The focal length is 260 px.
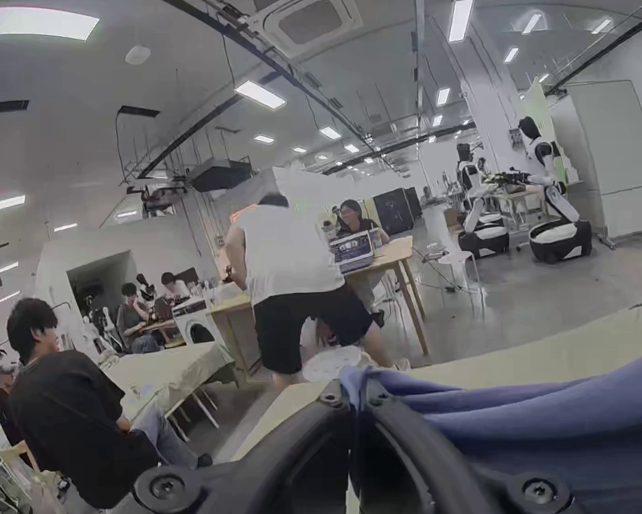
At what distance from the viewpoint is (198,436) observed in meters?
1.539

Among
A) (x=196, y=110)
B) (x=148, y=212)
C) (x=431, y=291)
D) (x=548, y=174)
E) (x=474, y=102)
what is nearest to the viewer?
(x=548, y=174)

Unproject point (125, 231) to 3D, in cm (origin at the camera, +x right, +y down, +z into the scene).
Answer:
(-512.4, -71.2, 572.3)

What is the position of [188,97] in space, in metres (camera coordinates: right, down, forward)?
(-3.138, -3.663, 4.921)

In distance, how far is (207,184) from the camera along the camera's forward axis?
6.407 metres

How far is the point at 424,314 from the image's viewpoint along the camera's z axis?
2.224 metres

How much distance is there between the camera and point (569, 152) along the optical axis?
2.055m

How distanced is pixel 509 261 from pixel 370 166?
618.1 cm

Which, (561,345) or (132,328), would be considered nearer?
(561,345)

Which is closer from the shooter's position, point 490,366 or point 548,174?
point 490,366

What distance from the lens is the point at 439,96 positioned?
18.188 ft

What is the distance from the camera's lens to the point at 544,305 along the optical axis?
59.49 inches

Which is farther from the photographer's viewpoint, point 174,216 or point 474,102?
point 174,216

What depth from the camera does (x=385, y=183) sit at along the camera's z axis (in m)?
7.862

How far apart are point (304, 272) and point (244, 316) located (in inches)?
65.06

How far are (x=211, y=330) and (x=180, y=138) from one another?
403.7 centimetres

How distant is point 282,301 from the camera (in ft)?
3.841

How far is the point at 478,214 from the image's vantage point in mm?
3052

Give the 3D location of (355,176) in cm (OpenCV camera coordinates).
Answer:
(108.5, -264.9, 831.4)

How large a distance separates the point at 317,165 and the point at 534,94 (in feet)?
23.229

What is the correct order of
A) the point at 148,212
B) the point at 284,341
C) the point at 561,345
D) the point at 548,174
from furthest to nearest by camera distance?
the point at 148,212 → the point at 548,174 → the point at 284,341 → the point at 561,345

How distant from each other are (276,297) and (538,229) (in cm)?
279.9

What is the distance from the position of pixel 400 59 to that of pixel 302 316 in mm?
7356
